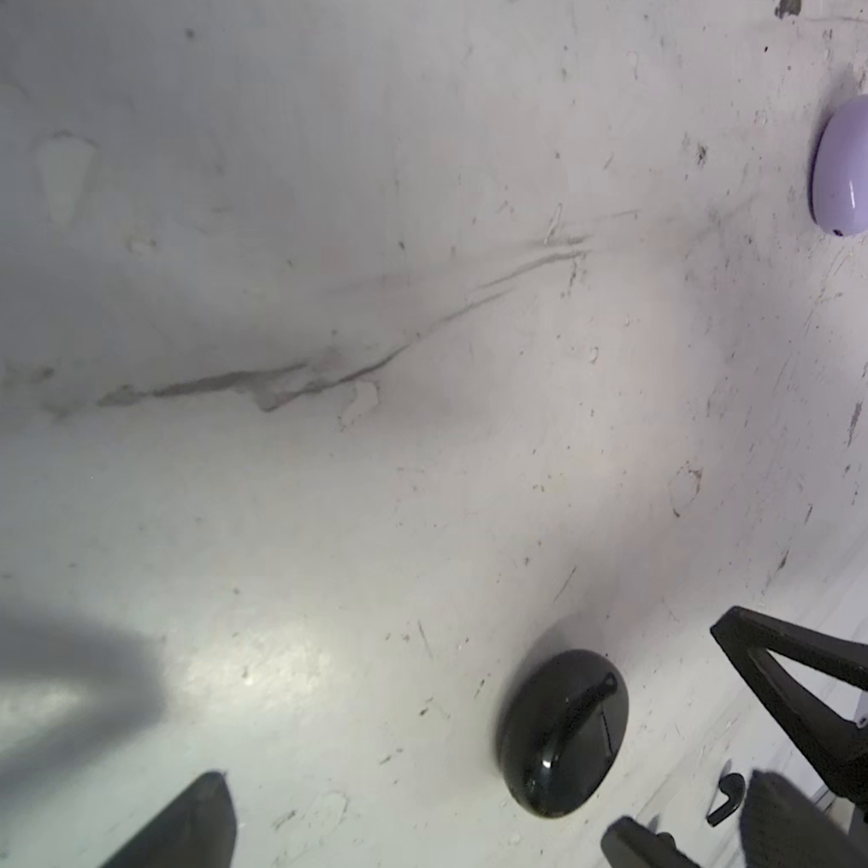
To grasp the lilac case at column 857, row 153, the jaws have to slide right.
In the gripper frame, the lilac case at column 857, row 153's up/down displacement from the approach line is 0.09 metres up.
In the gripper's forward direction, the gap from the tips to the lilac case at column 857, row 153 measures 0.19 metres.
